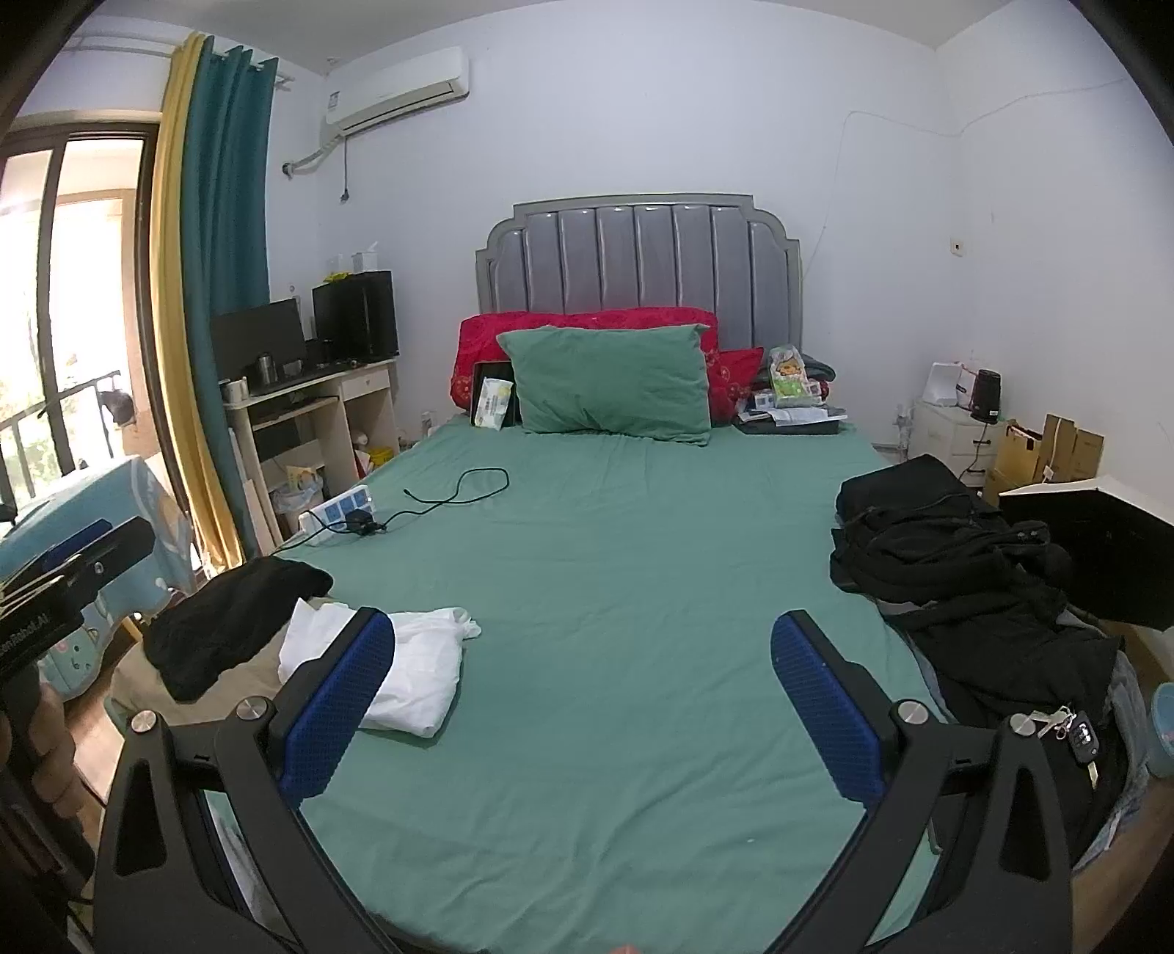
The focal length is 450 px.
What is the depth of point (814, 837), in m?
0.279
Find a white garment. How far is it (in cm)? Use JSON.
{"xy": [413, 700], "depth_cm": 43.4}
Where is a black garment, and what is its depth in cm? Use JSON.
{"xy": [218, 627], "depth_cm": 46.2}
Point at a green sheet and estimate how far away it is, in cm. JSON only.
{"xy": [621, 776], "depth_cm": 38.3}
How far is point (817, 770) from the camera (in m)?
0.349
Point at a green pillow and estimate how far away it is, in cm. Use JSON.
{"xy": [642, 382], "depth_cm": 131.9}
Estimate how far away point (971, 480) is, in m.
1.538
